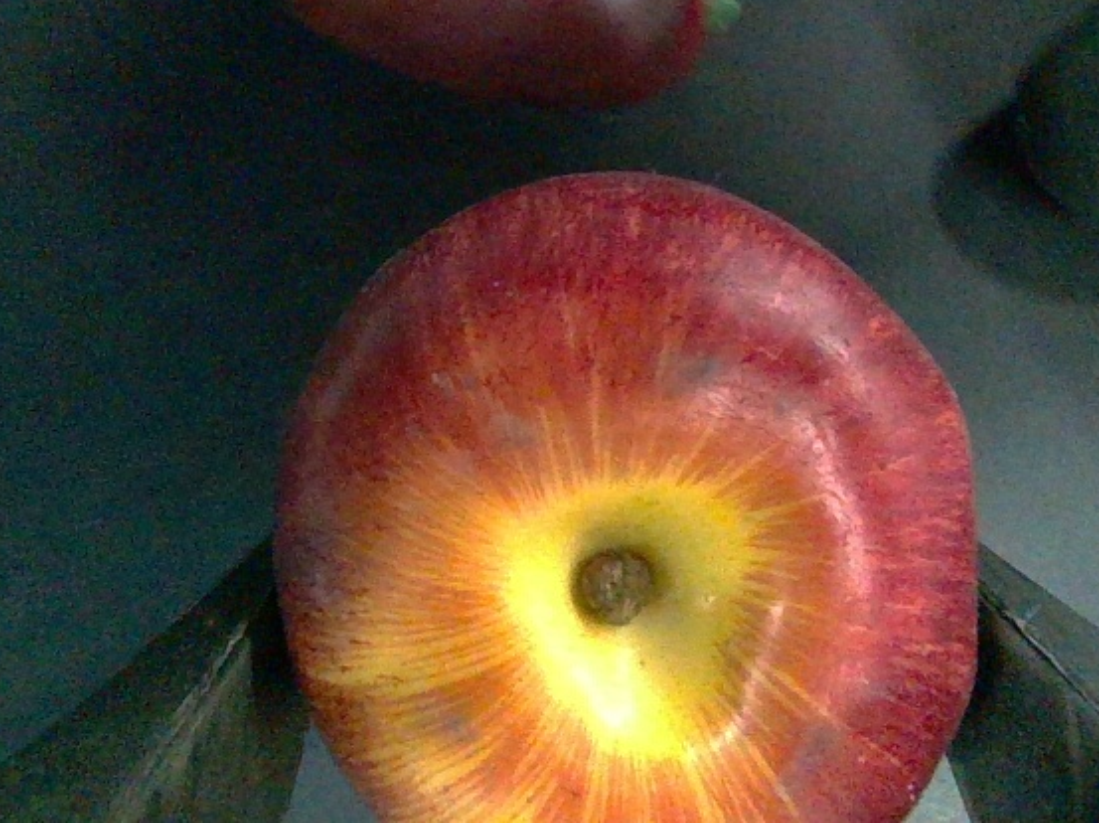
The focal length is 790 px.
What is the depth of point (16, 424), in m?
0.174
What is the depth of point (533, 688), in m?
0.067
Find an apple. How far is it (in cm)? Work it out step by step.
Pixel: (625, 539)
Edge pixels: (279, 497), (970, 497)
Span in pixels = 970 - 279 = 691 px
True span ≈ 6.3 cm
Distance = focal length · true span / span in pixels = 790 · 6.3 / 691 = 7.2 cm
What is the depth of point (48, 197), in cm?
18.7
